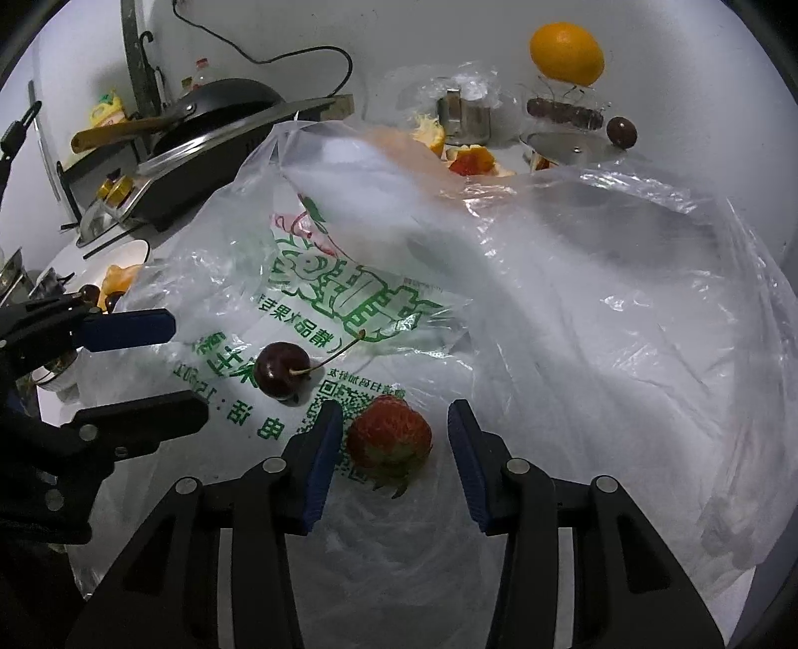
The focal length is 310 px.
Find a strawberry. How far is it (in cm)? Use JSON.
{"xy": [389, 441], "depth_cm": 10.1}
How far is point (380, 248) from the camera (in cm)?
14.5
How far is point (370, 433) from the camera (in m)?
0.104
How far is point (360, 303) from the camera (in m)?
0.166
